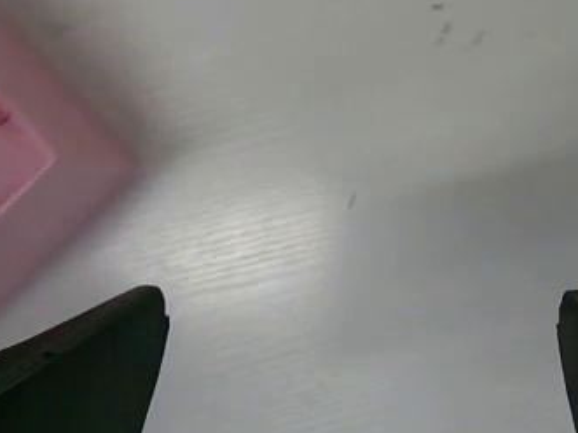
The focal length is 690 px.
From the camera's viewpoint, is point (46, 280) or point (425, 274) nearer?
point (425, 274)

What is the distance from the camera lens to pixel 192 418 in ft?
1.020

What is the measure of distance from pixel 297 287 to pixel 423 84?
0.102 metres

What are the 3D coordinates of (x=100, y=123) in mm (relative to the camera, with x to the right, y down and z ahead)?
(-81, -41, 312)

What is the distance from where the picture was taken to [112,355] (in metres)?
0.128

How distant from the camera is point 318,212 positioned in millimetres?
297

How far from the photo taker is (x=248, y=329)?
304 millimetres

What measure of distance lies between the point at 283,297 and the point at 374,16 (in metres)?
0.127

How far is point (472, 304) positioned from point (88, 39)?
20.3 cm

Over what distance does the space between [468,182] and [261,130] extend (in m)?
0.092

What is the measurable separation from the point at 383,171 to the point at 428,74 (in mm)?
46

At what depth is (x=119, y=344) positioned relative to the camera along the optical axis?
0.432 ft

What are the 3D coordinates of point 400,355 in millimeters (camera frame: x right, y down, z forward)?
(48, 60, 292)

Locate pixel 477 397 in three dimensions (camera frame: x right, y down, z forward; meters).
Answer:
(0.081, 0.078, 0.287)

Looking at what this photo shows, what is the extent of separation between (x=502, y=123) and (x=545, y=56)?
0.033 meters

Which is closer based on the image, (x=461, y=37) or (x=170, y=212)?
(x=461, y=37)

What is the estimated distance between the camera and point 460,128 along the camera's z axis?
28.4cm

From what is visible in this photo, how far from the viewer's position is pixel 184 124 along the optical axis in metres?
0.306

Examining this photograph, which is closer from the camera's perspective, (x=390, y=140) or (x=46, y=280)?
(x=390, y=140)

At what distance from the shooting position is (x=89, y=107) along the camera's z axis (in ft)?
1.027

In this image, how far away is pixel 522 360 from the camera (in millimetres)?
282
